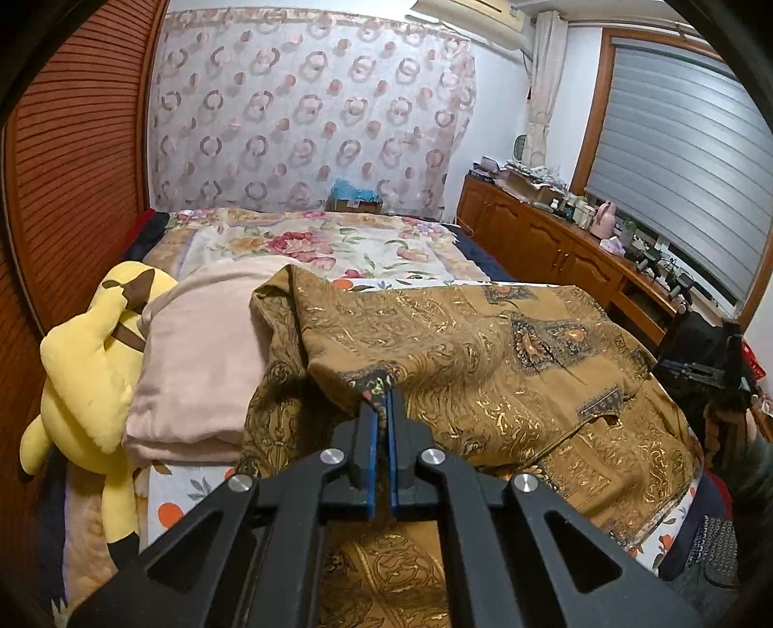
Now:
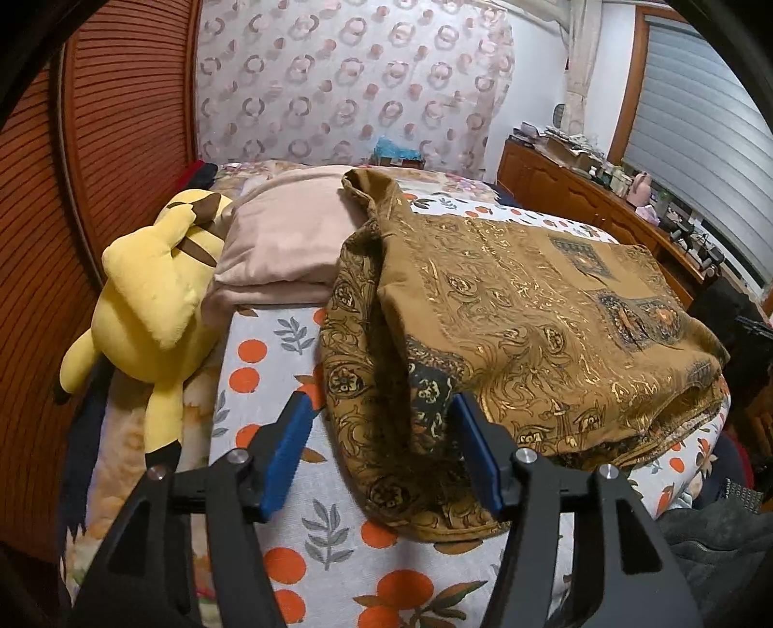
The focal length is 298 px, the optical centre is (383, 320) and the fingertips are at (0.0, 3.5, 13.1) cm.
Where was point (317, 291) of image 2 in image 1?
[225, 451]
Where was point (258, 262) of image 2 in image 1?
[162, 419]
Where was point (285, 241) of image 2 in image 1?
[189, 389]
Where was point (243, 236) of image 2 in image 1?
[152, 371]
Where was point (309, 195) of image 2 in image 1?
[222, 310]
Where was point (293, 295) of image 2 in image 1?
[202, 456]
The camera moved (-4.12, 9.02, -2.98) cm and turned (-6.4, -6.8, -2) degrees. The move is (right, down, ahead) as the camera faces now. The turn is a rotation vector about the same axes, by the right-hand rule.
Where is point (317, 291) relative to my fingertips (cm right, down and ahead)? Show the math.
Match in image 1: (225, 451)
Lens distortion: too large to triangulate
Estimated depth ≈ 22.2 cm
Right of the camera ≈ -5.0 cm
Down from the camera ≈ -2.3 cm
Offset = (right, down, depth) - fingertips = (-5.0, -2.3, 22.2) - (0.0, 3.5, 13.1) = (-5.0, -5.8, 9.1) cm
Between the fingers? no
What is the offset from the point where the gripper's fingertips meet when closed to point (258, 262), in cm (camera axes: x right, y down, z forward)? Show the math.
Match in image 1: (162, 419)
Lens distortion: too large to triangulate
Estimated depth ≈ 21.3 cm
Right of the camera ≈ -9.6 cm
Down from the camera ≈ -4.5 cm
Offset = (right, down, depth) - fingertips = (-9.6, -4.5, 21.3) - (0.0, 3.5, 13.1) = (-9.6, -8.0, 8.2) cm
Between the fingers? no
